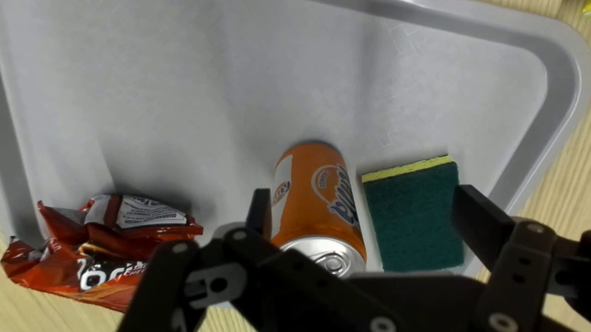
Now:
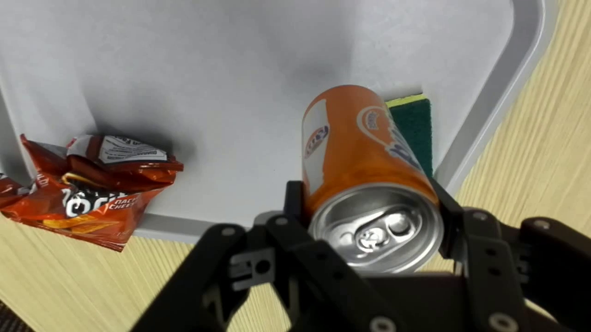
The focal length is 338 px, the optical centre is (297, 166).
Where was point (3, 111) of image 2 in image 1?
[21, 173]
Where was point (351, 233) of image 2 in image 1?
out of view
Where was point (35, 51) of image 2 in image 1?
[58, 115]
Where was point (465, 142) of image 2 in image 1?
hidden
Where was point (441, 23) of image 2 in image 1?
[472, 89]
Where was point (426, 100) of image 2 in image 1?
[453, 163]
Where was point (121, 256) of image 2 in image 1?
hidden
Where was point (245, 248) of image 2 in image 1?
on the gripper
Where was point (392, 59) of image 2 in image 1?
[421, 123]
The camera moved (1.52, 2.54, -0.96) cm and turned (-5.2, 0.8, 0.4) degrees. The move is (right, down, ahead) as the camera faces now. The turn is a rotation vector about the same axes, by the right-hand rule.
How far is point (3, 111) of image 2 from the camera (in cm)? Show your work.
Same point in image 1: (21, 173)
Lens distortion: small
Corrected for the turn = (21, 173) rotated by (5.2, -0.8, -0.4) degrees = (12, 144)
Shift in y = 144 - 111 = 33 px
Pixels from centre = 144 - 166 = -22 px
Depth = (focal length * move down - pixels from centre * move ahead) / shift = (338 * 2.54 - (-22) * (-0.96)) / 33 = (858.52 - 21.12) / 33 = 837.4 / 33 = 25.4 cm
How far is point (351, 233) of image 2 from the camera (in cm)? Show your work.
Same point in image 1: out of view, so can't triangulate
Depth by eye: about 13.3 cm
